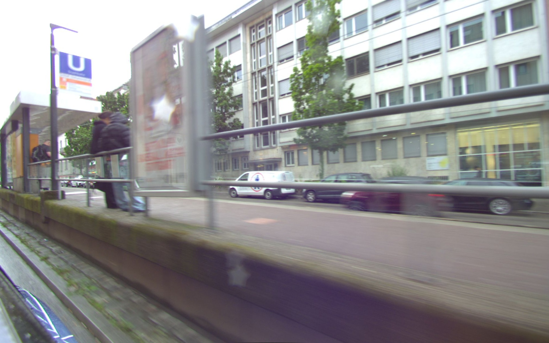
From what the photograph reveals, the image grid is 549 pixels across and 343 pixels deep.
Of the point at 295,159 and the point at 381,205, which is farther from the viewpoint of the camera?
the point at 381,205

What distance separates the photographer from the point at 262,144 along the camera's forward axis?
220 cm

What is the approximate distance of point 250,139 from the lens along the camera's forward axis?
90.9 inches

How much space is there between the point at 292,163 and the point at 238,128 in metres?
0.66

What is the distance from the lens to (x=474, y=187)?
1.31 m

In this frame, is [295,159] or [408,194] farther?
[408,194]

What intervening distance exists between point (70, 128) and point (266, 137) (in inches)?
525

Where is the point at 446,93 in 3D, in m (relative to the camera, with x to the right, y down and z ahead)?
(0.83, -0.36, 1.35)

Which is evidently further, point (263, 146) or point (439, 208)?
point (439, 208)

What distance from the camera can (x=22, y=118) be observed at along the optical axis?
9052 mm

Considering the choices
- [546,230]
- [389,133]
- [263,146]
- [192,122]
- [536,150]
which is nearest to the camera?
[536,150]

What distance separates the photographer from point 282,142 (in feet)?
7.11

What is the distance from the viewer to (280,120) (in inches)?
84.3

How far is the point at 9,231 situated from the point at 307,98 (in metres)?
9.14

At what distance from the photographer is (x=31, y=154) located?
9255 millimetres

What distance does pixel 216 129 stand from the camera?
8.38 ft

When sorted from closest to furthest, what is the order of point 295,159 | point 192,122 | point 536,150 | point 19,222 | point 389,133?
point 536,150 → point 295,159 → point 192,122 → point 19,222 → point 389,133

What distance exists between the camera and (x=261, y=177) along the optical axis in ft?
7.15

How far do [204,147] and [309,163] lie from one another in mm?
1287

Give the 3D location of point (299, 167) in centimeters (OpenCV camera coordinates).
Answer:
(20, -2, 199)

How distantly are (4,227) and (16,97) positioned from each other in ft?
12.8

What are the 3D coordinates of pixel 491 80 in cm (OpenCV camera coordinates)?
(99, -39, 128)

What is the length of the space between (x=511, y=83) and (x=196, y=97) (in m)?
2.39
